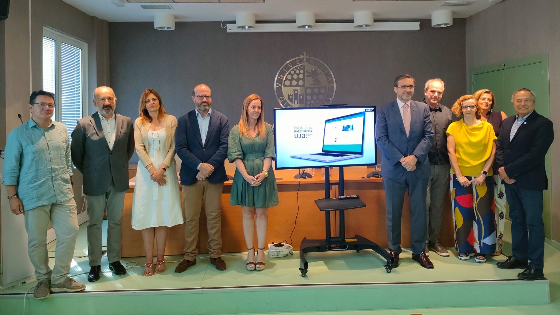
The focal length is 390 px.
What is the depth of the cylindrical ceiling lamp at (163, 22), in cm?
552.0
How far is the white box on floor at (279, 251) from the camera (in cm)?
358.6
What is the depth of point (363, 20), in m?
5.59
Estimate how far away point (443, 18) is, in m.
5.51
